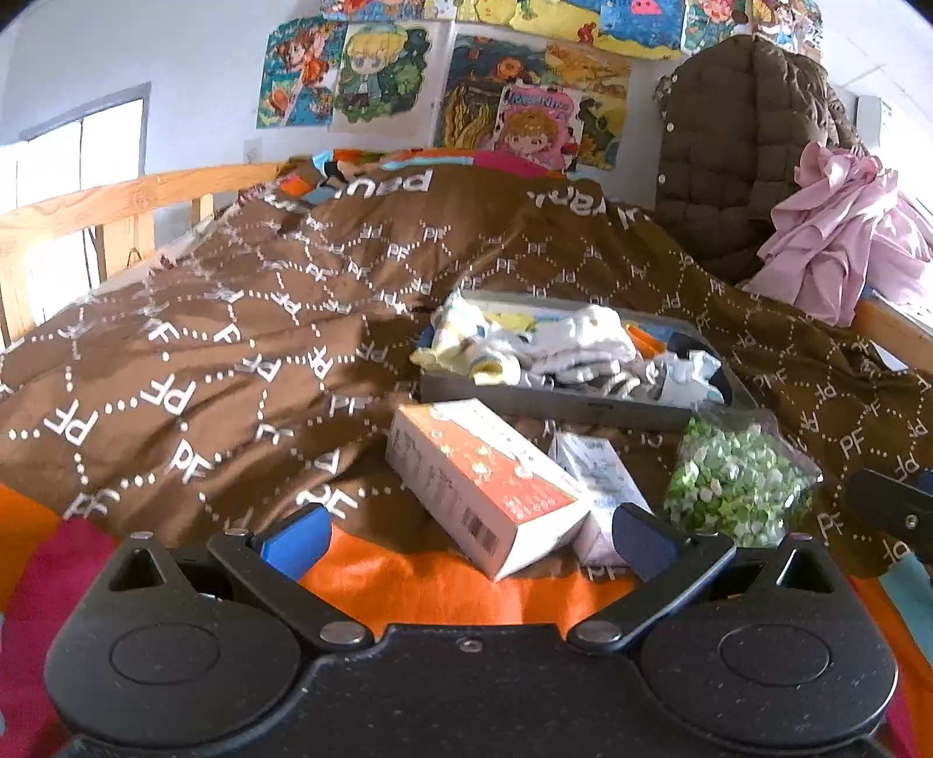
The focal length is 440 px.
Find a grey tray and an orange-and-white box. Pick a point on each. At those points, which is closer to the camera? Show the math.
Grey tray: pixel (568, 406), depth ~ 39.4 cm
Orange-and-white box: pixel (507, 504), depth ~ 24.0 cm
Comparison: 24.0 < 39.4
Closer: orange-and-white box
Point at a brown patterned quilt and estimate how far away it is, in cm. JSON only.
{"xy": [234, 388], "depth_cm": 28.5}
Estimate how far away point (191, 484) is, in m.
0.23
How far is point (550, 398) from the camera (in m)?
0.39
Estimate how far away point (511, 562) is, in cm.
23.9
